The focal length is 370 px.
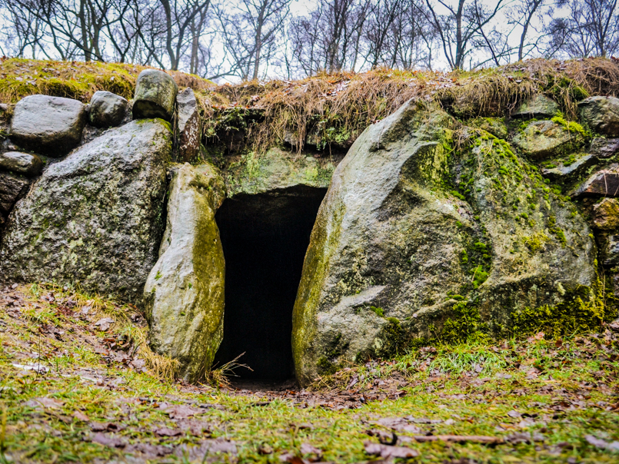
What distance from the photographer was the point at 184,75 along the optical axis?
24.3 ft

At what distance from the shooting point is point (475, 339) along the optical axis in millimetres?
4395

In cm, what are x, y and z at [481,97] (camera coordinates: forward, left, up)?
(574, -261, 207)

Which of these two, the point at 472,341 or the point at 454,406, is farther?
the point at 472,341

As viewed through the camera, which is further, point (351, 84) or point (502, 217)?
point (351, 84)

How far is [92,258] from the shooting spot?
16.2 feet

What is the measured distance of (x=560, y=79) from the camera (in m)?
5.77

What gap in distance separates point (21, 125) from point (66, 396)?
487 centimetres

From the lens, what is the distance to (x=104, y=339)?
4191 millimetres

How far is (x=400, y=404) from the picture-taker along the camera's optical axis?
3145mm

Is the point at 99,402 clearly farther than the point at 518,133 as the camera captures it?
No

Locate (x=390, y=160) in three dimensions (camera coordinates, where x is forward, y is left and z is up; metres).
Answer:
(5.06, -1.09, 0.97)

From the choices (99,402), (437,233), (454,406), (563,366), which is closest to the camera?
(99,402)

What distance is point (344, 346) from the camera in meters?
4.42

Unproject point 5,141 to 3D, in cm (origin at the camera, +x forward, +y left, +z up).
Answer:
(535, 468, 139)

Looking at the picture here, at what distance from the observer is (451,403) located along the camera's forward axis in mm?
3008

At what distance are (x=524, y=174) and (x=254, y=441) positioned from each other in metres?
4.91

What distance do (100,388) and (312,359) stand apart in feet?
7.83

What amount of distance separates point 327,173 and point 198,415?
447 centimetres

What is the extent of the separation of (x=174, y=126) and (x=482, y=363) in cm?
543

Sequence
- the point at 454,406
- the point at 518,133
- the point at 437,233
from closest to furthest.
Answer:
1. the point at 454,406
2. the point at 437,233
3. the point at 518,133

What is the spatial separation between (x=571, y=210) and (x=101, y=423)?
5680mm

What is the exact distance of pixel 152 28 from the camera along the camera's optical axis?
11.7 m
